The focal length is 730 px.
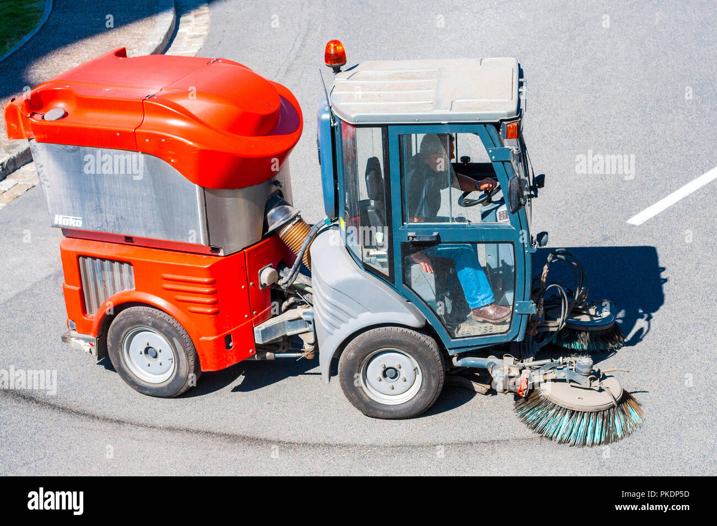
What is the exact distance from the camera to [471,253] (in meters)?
4.68

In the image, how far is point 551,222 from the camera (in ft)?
24.6

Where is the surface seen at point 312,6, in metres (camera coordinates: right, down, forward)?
(-0.77, -4.27, 12.16)

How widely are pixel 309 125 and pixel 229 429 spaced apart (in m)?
5.80

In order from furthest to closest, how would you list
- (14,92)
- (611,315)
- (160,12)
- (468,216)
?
(160,12)
(14,92)
(611,315)
(468,216)

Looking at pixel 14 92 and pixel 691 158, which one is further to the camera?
pixel 14 92

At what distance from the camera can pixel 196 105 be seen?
15.6 ft

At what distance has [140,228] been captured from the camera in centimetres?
506

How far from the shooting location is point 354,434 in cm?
518

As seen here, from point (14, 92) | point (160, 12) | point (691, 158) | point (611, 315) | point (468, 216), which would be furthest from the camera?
point (160, 12)

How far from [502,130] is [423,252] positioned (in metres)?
0.92

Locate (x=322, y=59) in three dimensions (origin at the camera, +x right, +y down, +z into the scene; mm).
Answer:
(-534, -3002, 10789)

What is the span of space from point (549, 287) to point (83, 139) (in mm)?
3415

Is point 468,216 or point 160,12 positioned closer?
point 468,216

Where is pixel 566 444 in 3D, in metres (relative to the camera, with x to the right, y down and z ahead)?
(1.41, 1.23, 4.94)

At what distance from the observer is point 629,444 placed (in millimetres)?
4902

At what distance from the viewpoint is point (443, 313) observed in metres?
4.90

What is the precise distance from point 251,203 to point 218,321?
87 centimetres

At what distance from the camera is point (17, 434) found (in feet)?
17.5

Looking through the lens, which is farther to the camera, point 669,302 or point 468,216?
point 669,302

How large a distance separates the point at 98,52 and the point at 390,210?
8.33m

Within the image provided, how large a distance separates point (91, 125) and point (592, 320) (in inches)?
153

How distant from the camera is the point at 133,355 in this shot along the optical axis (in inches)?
217
